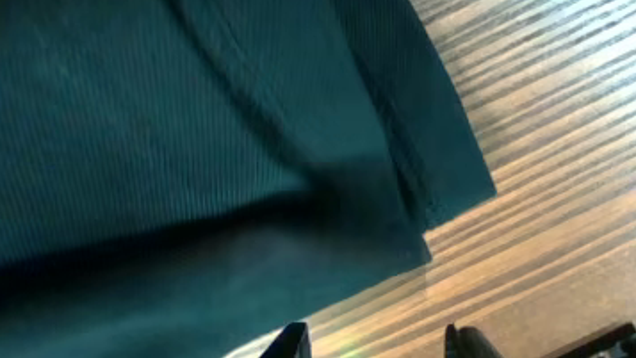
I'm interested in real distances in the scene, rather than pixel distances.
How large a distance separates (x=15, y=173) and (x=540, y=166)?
138mm

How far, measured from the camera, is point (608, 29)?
0.14 m

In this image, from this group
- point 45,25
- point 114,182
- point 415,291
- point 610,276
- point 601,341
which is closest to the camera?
point 45,25

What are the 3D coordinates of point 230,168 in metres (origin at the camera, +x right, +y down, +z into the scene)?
(-0.019, -0.003, 0.131)

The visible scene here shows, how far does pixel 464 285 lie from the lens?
0.21m

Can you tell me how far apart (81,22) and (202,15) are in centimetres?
2.1

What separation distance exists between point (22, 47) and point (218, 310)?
0.277 feet

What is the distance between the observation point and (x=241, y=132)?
0.409 feet

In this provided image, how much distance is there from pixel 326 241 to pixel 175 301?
41 mm

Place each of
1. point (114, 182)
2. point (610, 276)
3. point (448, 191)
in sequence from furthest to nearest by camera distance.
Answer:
point (610, 276) > point (448, 191) > point (114, 182)

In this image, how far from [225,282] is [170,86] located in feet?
0.19

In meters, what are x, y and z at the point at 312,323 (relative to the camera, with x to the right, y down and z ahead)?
(-0.001, 0.051, 0.210)

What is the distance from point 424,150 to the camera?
0.462 ft

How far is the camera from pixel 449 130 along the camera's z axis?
139 millimetres

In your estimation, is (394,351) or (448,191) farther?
(394,351)

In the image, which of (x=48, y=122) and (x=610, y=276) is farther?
(x=610, y=276)

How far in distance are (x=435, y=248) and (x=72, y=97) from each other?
122 mm

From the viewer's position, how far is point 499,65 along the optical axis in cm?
14.0

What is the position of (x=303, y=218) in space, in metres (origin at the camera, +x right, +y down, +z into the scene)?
(-0.003, 0.010, 0.147)

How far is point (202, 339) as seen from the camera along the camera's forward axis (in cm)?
17.5

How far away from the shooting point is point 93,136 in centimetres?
12.0

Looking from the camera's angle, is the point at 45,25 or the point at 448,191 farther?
the point at 448,191

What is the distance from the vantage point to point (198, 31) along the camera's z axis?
106mm
